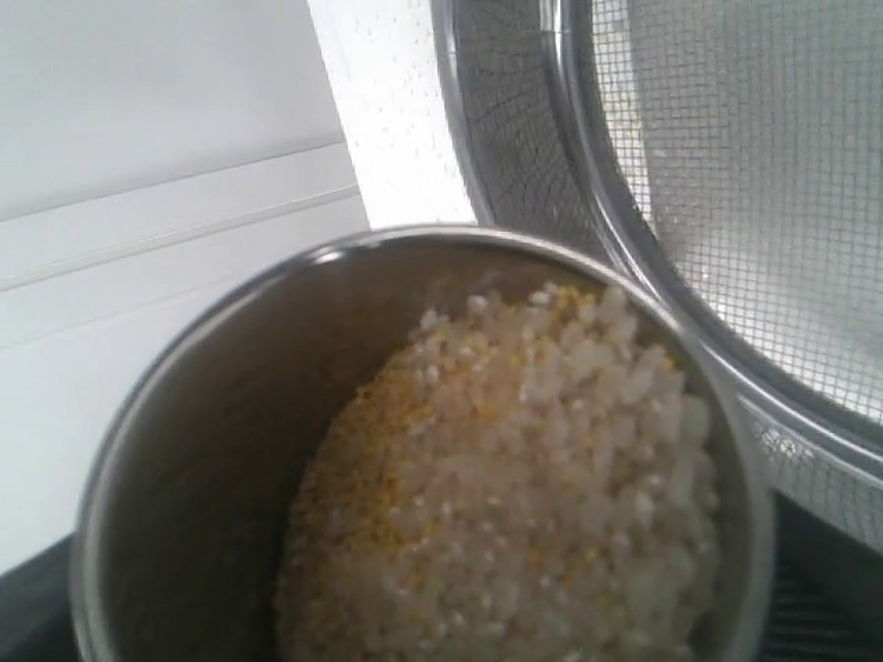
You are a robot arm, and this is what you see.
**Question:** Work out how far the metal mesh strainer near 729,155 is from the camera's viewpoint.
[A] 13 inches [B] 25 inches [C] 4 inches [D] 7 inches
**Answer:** D

